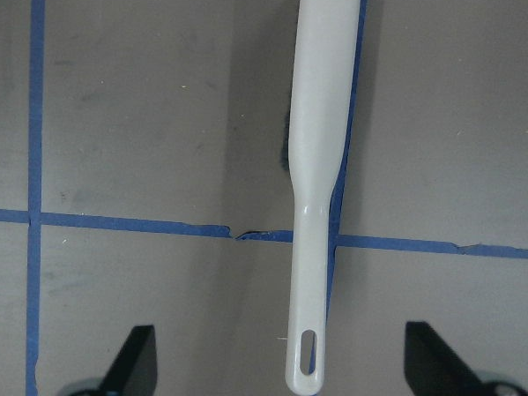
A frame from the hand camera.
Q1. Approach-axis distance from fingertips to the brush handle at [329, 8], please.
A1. around 4.4 in

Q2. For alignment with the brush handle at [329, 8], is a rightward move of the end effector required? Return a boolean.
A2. true

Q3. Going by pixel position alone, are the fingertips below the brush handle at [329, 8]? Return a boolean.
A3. true

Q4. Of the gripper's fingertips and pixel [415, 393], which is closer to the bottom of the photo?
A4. pixel [415, 393]

